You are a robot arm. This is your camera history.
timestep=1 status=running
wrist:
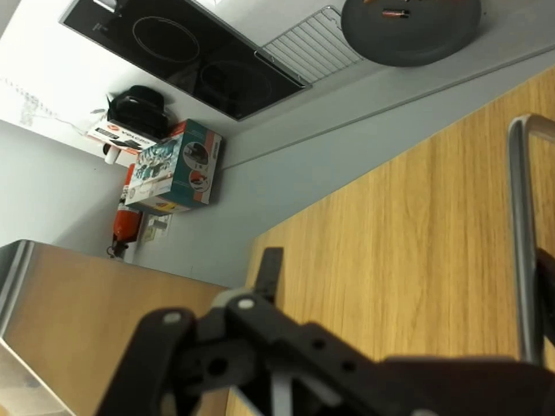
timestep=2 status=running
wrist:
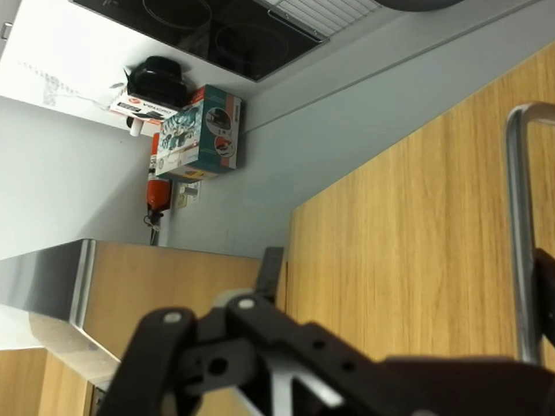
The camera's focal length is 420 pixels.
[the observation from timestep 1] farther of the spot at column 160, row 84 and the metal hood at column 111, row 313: The spot at column 160, row 84.
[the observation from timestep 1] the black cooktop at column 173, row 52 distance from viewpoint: 103 centimeters.
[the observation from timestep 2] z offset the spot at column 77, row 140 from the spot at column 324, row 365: 153 centimeters.
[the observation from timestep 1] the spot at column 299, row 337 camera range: 9 centimeters.
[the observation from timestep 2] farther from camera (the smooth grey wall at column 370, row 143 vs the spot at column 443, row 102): The smooth grey wall at column 370, row 143.
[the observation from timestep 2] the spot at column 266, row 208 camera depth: 123 centimeters.
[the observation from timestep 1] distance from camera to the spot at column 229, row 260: 121 centimeters.
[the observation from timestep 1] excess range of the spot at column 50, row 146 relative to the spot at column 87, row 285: 118 centimeters.
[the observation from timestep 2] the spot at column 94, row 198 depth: 163 centimeters.
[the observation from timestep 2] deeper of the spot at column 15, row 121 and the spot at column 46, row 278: The spot at column 15, row 121.
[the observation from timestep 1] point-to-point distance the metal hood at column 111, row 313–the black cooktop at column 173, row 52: 78 centimeters.
